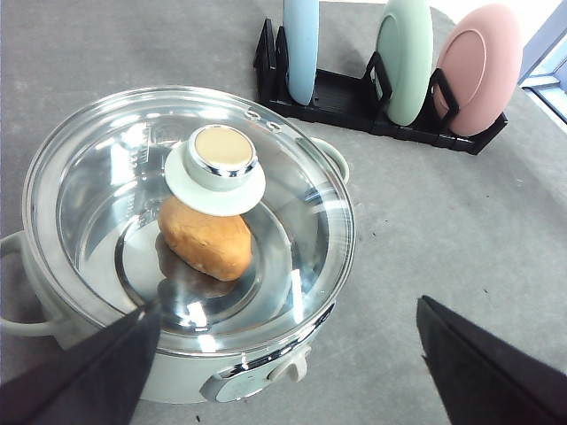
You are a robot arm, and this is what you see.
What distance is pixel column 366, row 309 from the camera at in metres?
0.467m
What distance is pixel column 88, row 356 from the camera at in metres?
0.089m
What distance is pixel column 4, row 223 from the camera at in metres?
0.393m
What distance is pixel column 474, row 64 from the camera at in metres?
0.608m
